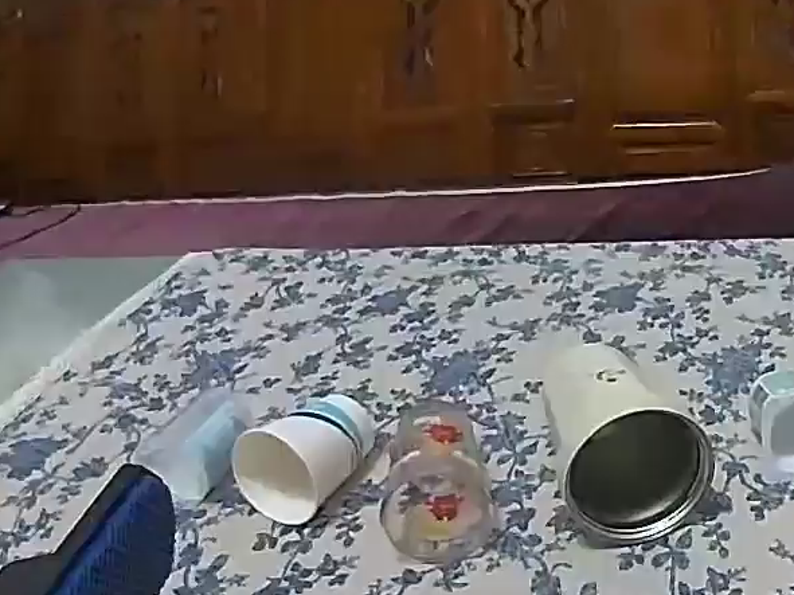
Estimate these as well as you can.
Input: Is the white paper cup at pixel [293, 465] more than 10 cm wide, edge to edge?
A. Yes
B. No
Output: B
